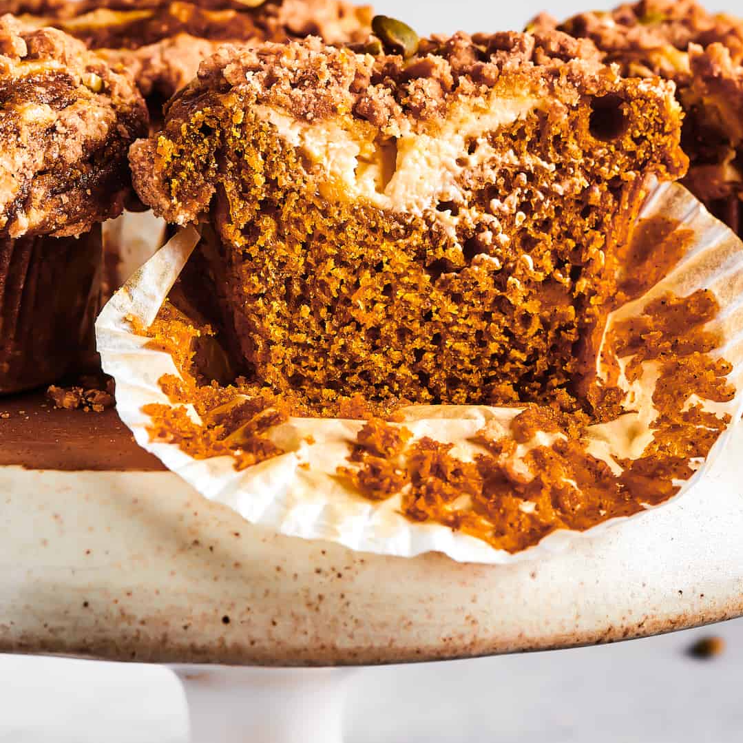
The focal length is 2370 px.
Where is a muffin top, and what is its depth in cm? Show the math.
Location: (401, 112)
Endpoints: (134, 149), (669, 90)
Size in the image = sqrt((669 - 134)^2 + (149 - 90)^2) = 538 px
Actual size: about 8.1 cm
Depth = focal length * actual size / size in the image = 2370 * 8.1 / 538 = 35.7 cm
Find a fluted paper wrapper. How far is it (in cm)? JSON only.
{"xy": [330, 441], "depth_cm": 34.2}
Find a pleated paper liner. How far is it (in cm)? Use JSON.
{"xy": [483, 435], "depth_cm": 34.6}
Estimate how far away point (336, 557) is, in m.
0.328
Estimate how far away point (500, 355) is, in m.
0.375
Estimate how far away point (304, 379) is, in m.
0.375
